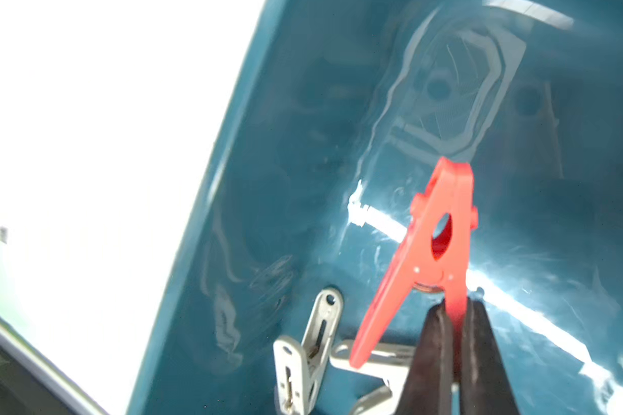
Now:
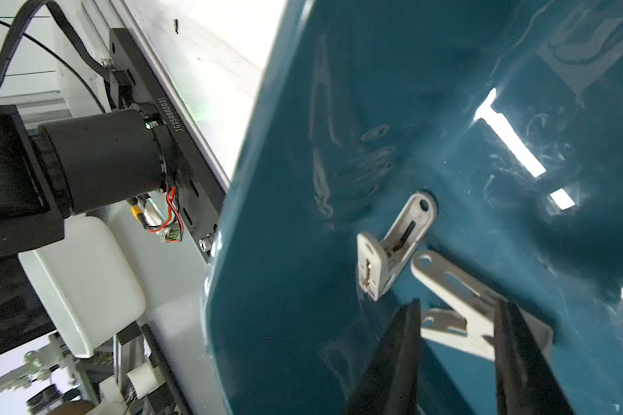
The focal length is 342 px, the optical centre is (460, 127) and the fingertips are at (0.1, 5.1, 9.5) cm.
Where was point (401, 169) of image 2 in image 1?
[302, 275]
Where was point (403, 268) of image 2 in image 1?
[324, 369]
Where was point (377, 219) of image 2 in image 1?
[289, 333]
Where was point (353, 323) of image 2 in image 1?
out of view
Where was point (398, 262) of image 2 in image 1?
[317, 366]
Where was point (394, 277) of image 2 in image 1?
[317, 385]
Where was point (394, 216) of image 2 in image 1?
[305, 323]
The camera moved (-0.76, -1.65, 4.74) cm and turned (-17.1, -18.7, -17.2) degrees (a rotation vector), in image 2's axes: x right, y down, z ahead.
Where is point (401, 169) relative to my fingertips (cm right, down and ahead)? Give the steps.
Same point in image 1: (302, 275)
Lens distortion: small, but non-square pixels can throw off triangulation
Depth ≈ 12.6 cm
Right of the camera = (x - centre x) * depth / focal length = (401 - 460) * 12.6 / 342 = -2.2 cm
Down from the camera = (y - centre y) * depth / focal length = (169 - 127) * 12.6 / 342 = 1.5 cm
From the fingertips = (right, down, depth) - fingertips = (-2.2, 1.5, 12.6) - (0.1, 5.1, 9.5) = (-2.3, -3.6, 3.1) cm
Is that point where the fingertips would close? no
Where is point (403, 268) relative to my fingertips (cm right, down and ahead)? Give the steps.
Same point in image 1: (324, 369)
Lens distortion: small
With the camera's turn undone = (324, 369) rotated by (17.1, 18.7, 17.2) degrees = (412, 203)
Disparity in y = 203 - 268 = -65 px
Pixels from centre = 203 - 127 = 76 px
Depth = (focal length * move down - pixels from centre * move ahead) / disparity = (342 * (-1.65) - 76 * 4.74) / (-65) = (-564.3 - 360.24) / (-65) = -924.54 / (-65) = 14.2 cm
Right of the camera ≈ -2.4 cm
Down from the camera ≈ 5.4 cm
From the fingertips = (right, down, depth) - fingertips = (-2.4, 5.4, 14.2) - (0.1, 5.1, 9.5) = (-2.5, 0.3, 4.7) cm
Is that point where the fingertips would close? no
